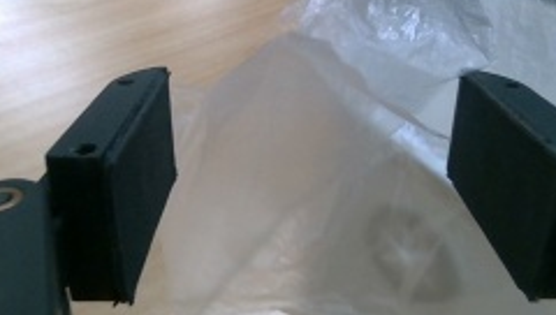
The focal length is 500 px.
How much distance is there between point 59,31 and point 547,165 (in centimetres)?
43.1

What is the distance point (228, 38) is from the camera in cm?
44.7

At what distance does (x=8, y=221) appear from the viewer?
0.224ft

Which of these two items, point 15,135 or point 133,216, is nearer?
point 133,216

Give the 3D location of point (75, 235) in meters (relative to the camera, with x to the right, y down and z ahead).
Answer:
(-0.031, 0.012, 0.078)

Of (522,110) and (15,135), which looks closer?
(522,110)

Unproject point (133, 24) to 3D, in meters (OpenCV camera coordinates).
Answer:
(-0.130, -0.120, 0.445)

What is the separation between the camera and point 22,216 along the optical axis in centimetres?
6.9

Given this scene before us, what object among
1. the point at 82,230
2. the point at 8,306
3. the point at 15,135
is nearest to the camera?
the point at 8,306

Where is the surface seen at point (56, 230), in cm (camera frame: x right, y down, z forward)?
(-3.2, 1.0, 7.3)

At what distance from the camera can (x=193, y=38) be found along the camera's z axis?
440mm

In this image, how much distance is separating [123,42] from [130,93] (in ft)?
1.169

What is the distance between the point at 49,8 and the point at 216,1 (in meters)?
0.154

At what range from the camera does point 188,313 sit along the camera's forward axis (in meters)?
0.257

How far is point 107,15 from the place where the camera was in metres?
0.453

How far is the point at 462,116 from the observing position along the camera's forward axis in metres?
0.103

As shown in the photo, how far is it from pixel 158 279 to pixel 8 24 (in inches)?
11.42

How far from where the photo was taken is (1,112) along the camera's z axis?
34.5cm

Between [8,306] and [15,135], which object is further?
[15,135]

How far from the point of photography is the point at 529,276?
83 millimetres

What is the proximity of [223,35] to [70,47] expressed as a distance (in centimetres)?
12.9

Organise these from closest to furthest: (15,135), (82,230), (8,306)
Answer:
(8,306)
(82,230)
(15,135)

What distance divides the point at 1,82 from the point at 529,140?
38.1 centimetres
